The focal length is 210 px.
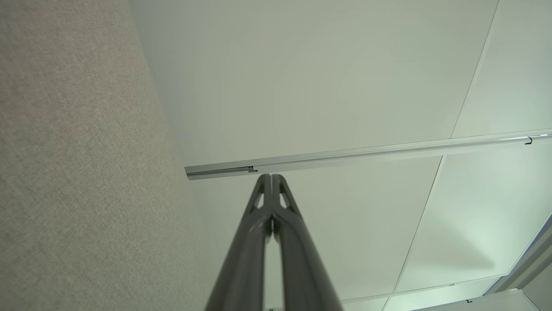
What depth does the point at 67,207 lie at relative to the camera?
0.157 m

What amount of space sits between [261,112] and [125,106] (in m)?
0.447

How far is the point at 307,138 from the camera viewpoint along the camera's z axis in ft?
2.412

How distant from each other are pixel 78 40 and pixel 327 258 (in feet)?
3.820

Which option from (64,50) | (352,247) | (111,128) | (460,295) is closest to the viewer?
(64,50)

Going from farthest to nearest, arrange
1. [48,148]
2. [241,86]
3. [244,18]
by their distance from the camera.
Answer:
[241,86]
[244,18]
[48,148]

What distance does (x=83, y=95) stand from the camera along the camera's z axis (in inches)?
7.39

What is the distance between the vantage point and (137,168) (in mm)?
256

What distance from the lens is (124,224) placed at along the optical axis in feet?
0.716

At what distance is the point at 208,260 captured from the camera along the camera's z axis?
492mm

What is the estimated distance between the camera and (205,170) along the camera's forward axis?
0.762 meters

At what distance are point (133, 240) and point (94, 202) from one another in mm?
68

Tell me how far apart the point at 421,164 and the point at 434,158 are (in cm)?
5.5

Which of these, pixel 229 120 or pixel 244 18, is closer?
pixel 244 18

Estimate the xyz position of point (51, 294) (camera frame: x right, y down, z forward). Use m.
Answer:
(-0.156, 0.090, 0.136)

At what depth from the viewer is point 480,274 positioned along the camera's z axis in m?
1.396

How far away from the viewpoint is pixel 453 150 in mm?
812

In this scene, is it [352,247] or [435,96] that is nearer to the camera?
[435,96]

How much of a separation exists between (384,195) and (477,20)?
66.4cm

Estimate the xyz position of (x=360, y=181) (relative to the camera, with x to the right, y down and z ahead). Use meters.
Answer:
(0.342, 0.069, 0.864)

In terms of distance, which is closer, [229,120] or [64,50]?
[64,50]

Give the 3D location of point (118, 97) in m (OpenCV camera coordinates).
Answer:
(-0.183, -0.077, 0.239)

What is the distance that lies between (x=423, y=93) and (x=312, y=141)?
0.393 meters
